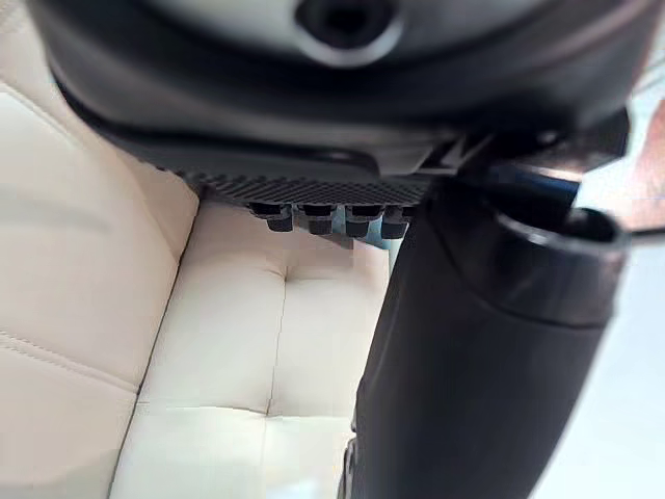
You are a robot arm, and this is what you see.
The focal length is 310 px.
Tell me the distance from the viewpoint to point (422, 139). In cm, please.

Approx. 4.9 cm

Tell me the distance from the viewpoint to point (388, 318). In cm, please.

Approx. 7.0 cm

Tell me the distance from the viewpoint to point (246, 18). In cm, please.

Approx. 3.7 cm

Tell me the distance from the viewpoint to point (135, 384). In cm, please.

Approx. 47.2 cm

Tell me the distance from the viewpoint to point (464, 322). In cm, please.

Approx. 5.4 cm

Tell me the distance from the viewpoint to point (285, 190). In cm, please.

Approx. 7.5 cm

For the log: distance between point (285, 190) and point (135, 384)? In cm, please.

Approx. 53.7 cm

